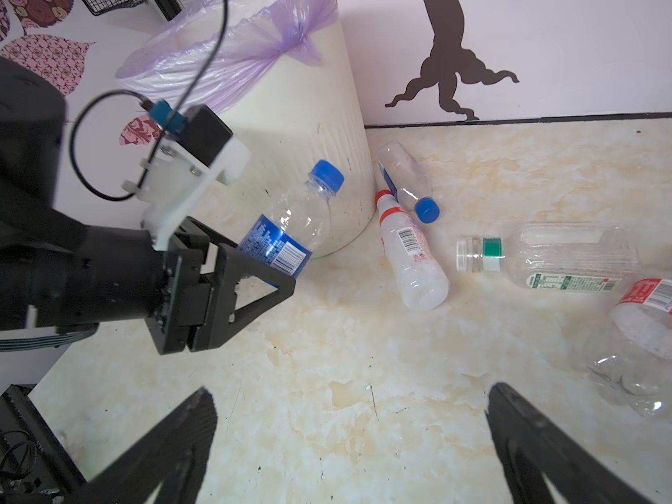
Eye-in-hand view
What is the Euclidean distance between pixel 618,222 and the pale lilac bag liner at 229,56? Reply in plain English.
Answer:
distance from pixel 618,222 to the pale lilac bag liner at 229,56 is roughly 45.5 cm
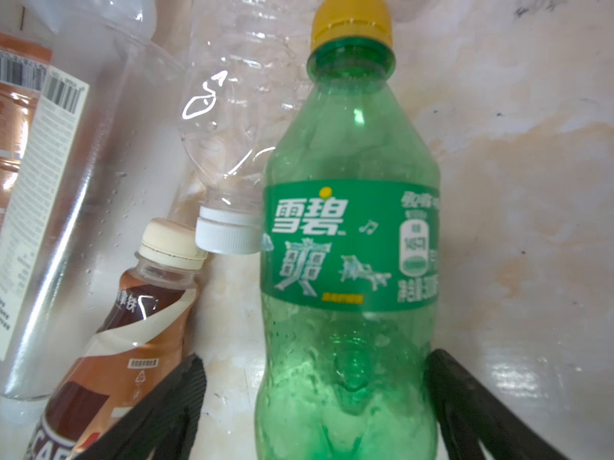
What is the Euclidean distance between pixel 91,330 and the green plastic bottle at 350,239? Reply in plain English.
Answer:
distance from pixel 91,330 to the green plastic bottle at 350,239 is roughly 15.0 cm
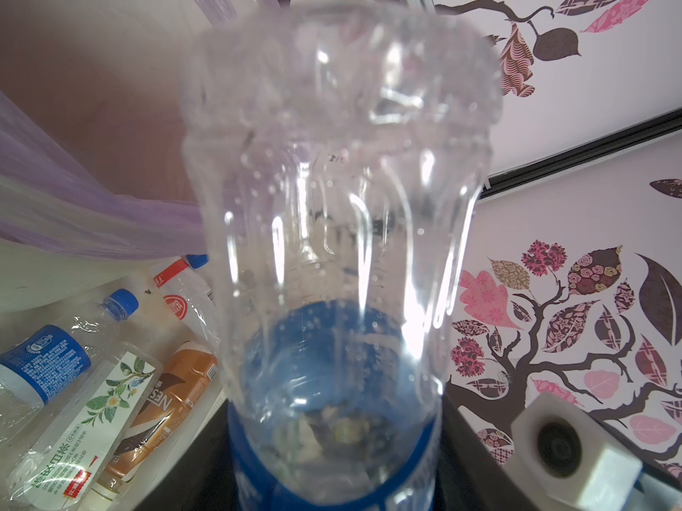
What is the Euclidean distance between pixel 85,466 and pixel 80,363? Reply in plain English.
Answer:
distance from pixel 85,466 to pixel 80,363 is roughly 8.2 cm
